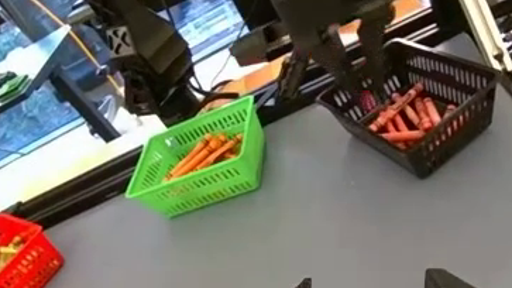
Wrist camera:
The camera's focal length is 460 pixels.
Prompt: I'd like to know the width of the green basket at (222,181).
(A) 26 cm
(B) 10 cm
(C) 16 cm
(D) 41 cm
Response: (C)

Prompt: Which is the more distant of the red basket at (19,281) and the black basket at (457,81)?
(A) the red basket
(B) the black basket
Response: (A)

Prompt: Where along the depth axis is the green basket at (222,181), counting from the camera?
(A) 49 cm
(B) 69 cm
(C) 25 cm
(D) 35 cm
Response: (A)

